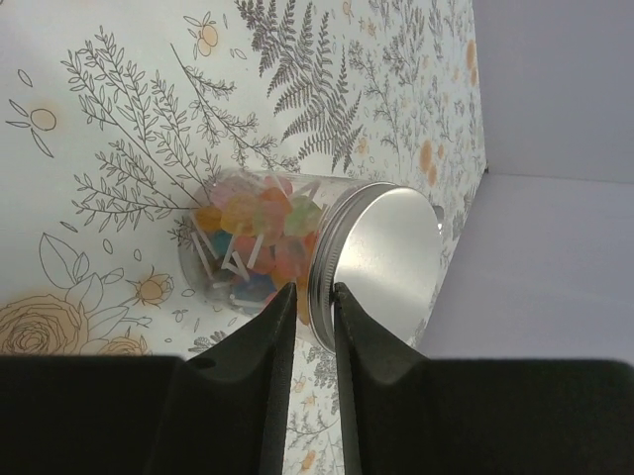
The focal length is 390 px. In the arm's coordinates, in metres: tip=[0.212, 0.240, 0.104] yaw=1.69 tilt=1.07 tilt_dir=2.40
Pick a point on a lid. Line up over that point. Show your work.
Lid: at (379, 239)
Going straight down, the gripper lands at: (308, 290)
Gap right in the image ≈ 0.033 m
Gap up in the image ≈ 0.014 m
Image right, in the arm's axes = (cos(yaw), sin(yaw)) = (cos(1.69), sin(1.69)) = (-0.119, 0.993)
Image up, in the arm's axes = (-sin(yaw), cos(yaw)) = (-0.993, -0.119)
Move = gap right × image right + gap up × image up = 0.033 × (-0.119, 0.993) + 0.014 × (-0.993, -0.119) = (-0.018, 0.031) m
New position = tip + move = (0.212, 0.240) + (-0.018, 0.031) = (0.194, 0.271) m
Distance to move = √((-0.018)² + 0.031²) = 0.036 m
Lined up already (within 0.02 m)? 0.036 ≥ 0.02, so no
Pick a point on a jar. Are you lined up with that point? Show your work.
Jar: at (271, 230)
Going straight down, the gripper lands at: (308, 290)
Gap right in the image ≈ 0.016 m, after correcting for the viewing angle (in raw pixels, the point is left of the landing spot)
Gap up in the image ≈ 0.016 m
Image right, in the arm's axes = (cos(yaw), sin(yaw)) = (cos(1.69), sin(1.69)) = (-0.119, 0.993)
Image up, in the arm's axes = (-sin(yaw), cos(yaw)) = (-0.993, -0.119)
Move = gap right × image right + gap up × image up = 0.016 × (-0.119, 0.993) + 0.016 × (-0.993, -0.119) = (-0.018, 0.014) m
New position = tip + move = (0.212, 0.240) + (-0.018, 0.014) = (0.194, 0.254) m
Distance to move = √((-0.018)² + 0.014²) = 0.023 m
Lined up (within 0.02 m)? 0.023 ≥ 0.02, so no
